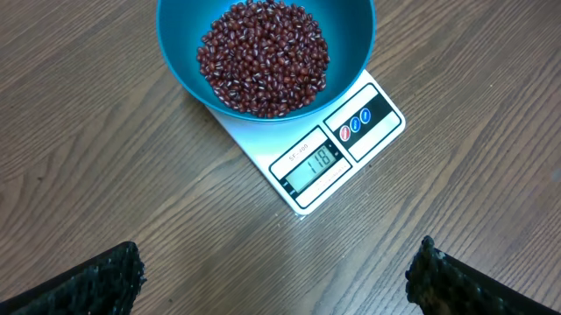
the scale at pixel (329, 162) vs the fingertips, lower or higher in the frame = Higher.
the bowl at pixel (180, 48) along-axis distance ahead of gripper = 0.182 meters.
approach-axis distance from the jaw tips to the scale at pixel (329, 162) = 0.185 meters.
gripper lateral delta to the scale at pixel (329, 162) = Right: 0.048 meters.
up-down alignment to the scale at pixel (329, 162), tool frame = Down: 0.058 meters.
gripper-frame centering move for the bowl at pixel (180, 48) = Left: 0.085 meters and up: 0.051 meters.
